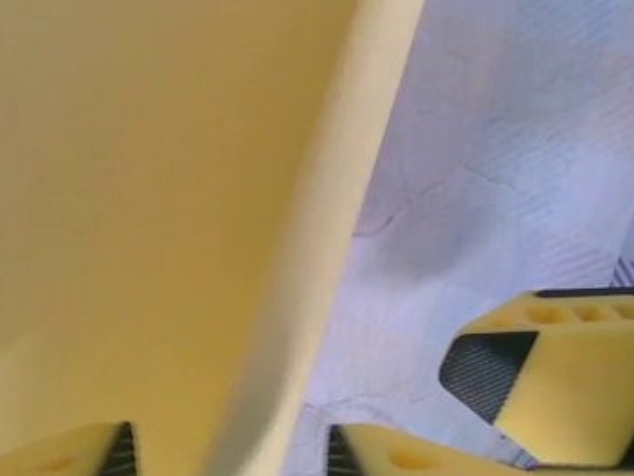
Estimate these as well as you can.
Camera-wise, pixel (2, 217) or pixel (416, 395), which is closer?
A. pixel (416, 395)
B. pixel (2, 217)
B
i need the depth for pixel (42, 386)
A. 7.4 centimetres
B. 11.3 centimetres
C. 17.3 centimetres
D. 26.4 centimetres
B
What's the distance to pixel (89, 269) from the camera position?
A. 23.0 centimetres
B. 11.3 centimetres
B
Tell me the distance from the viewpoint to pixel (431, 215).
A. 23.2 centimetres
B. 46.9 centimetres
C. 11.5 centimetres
A
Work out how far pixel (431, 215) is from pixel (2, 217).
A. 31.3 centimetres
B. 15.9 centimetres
B
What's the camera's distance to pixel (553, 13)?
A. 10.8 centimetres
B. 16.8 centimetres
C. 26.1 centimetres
C
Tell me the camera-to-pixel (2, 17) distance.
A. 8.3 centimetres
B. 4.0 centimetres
A
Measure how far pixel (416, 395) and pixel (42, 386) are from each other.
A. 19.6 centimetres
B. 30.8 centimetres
A
